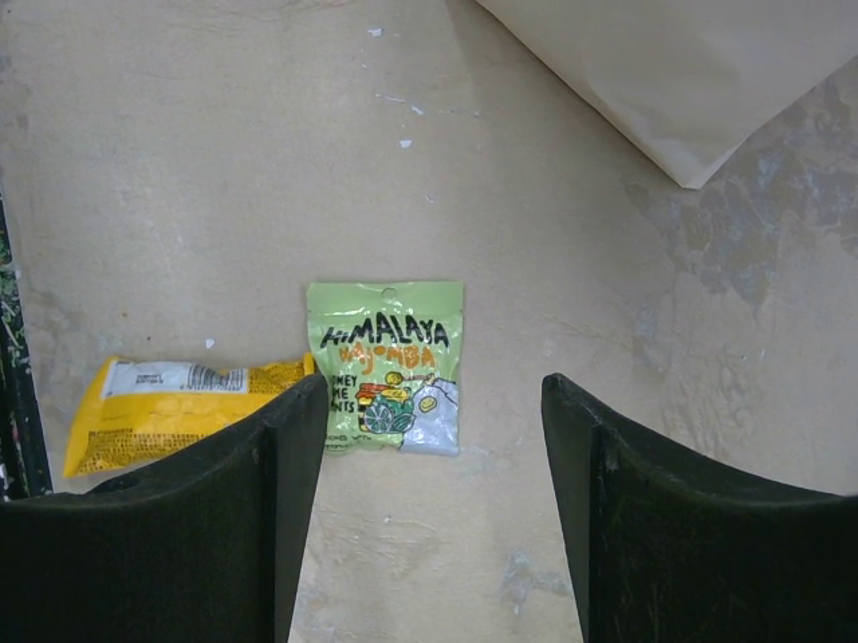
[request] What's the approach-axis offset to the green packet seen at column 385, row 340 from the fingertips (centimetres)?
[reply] 10.1 centimetres or so.
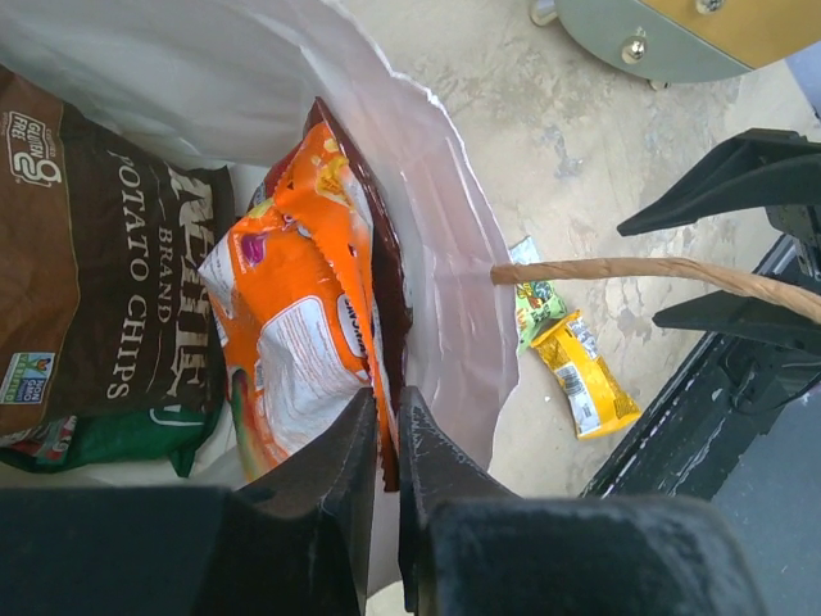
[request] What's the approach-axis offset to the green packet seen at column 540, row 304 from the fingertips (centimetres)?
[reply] 23.6 centimetres or so.
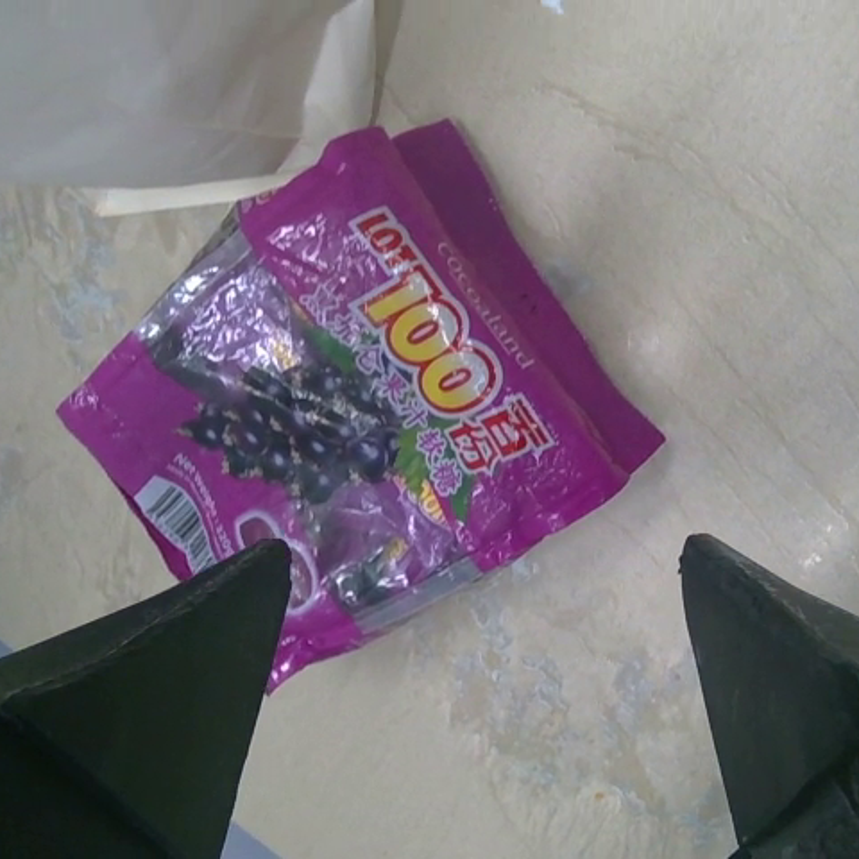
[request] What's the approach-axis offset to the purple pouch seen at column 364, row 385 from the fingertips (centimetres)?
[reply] 7.1 centimetres or so.
